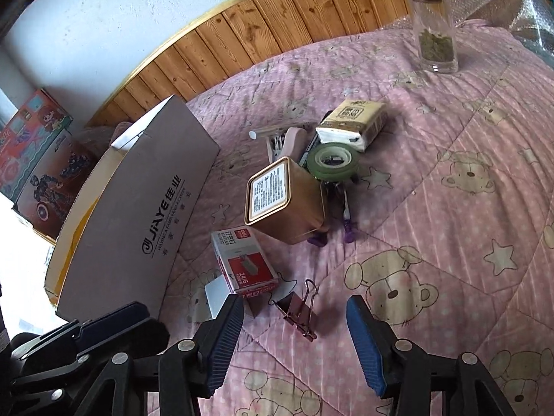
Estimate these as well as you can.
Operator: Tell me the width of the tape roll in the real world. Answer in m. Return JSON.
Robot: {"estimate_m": 0.048}
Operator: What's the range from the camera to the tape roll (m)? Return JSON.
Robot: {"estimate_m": 0.208}
